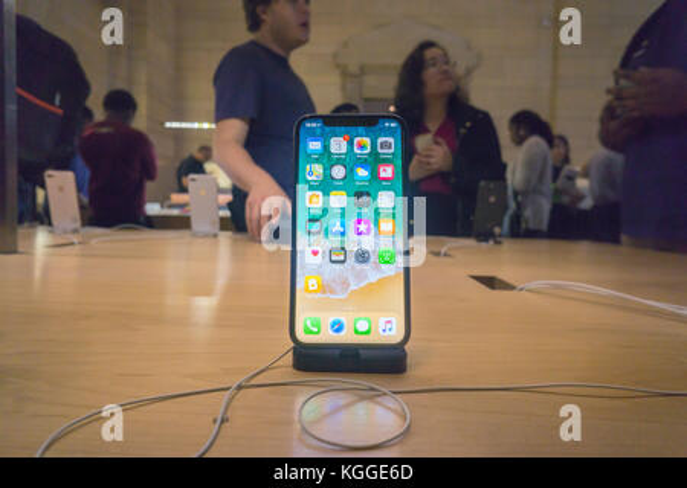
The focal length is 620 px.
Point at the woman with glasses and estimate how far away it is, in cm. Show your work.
Pixel: (445, 141)
Opposite edges: (425, 41), (464, 235)
Span in pixels = sqrt((464 - 425)^2 + (235 - 41)^2) = 198 px
Physical span: about 75.0 cm
Depth = focal length * physical span / span in pixels = 620 * 75.0 / 198 = 234.8 cm
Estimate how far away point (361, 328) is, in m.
0.860
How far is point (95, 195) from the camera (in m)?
2.996
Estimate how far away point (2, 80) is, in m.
1.429
